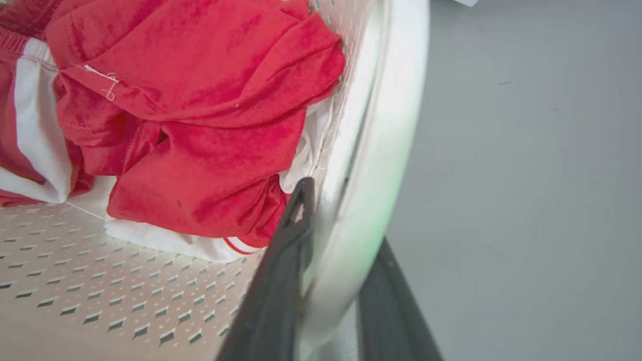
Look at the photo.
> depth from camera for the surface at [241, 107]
approximately 19.2cm
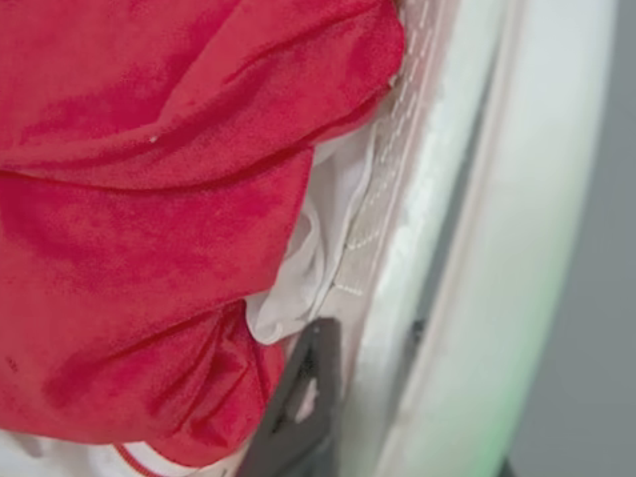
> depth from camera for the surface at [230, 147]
approximately 19.8cm
